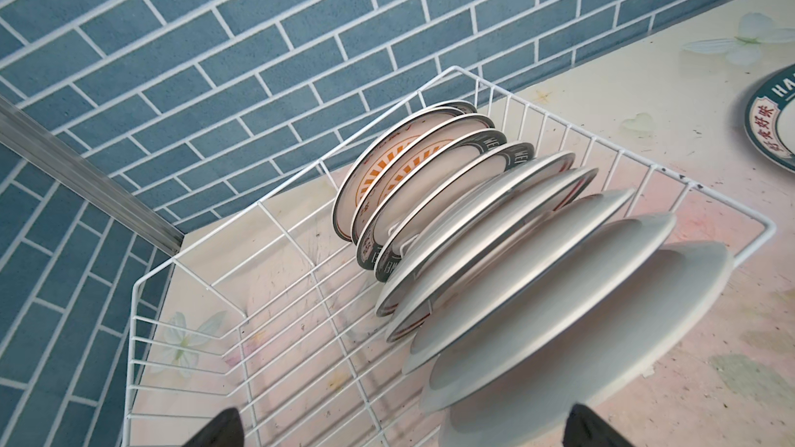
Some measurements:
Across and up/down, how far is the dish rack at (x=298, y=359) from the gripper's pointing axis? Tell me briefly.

Go 0.115 meters left and 0.205 meters down.

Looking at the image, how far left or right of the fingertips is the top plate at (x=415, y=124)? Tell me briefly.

Just about 0.016 meters right.

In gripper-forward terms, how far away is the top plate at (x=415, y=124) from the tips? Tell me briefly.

It's 0.238 meters.

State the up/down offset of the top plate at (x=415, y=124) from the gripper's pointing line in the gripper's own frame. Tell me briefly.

Approximately 0.037 meters up.

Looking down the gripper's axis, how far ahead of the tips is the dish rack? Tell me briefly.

0.218 meters along the approach axis.

